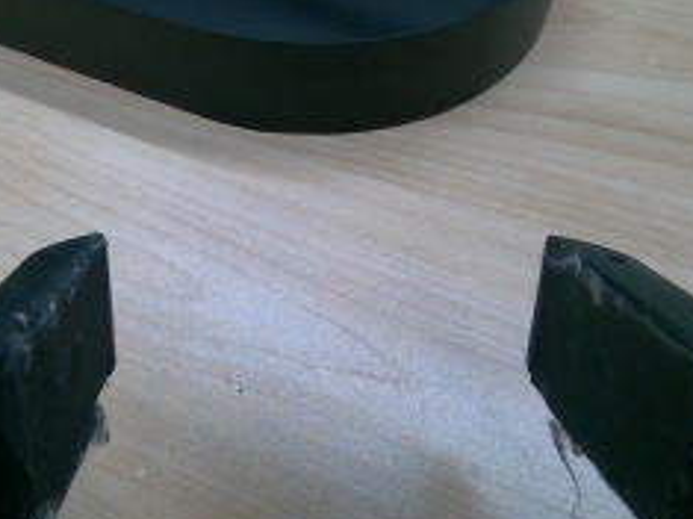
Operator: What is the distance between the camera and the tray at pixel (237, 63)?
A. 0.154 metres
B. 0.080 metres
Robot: A
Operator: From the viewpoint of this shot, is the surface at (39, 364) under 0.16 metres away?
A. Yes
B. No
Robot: A
